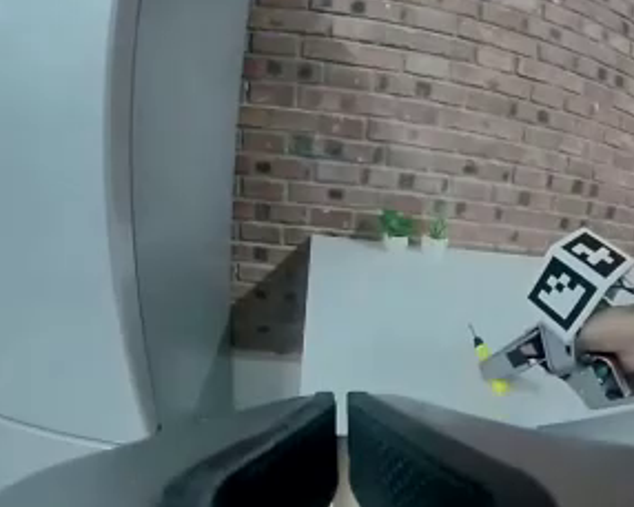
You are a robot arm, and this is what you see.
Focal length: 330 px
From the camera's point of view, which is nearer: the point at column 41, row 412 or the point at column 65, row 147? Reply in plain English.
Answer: Of the point at column 41, row 412 and the point at column 65, row 147, nearest the camera position is the point at column 65, row 147.
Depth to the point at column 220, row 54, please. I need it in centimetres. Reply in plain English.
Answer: From the look of it, the point at column 220, row 54 is 47.1 cm from the camera.
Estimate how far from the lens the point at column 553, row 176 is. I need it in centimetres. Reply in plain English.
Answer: The camera is separated from the point at column 553, row 176 by 81.1 cm.
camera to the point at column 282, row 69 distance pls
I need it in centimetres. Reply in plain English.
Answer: In this image, the depth of the point at column 282, row 69 is roughly 70.8 cm.
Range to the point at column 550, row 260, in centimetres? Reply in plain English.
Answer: From the viewpoint of this photo, the point at column 550, row 260 is 26.7 cm away.
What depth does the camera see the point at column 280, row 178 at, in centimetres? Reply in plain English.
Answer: The point at column 280, row 178 has a depth from the camera of 80.2 cm.
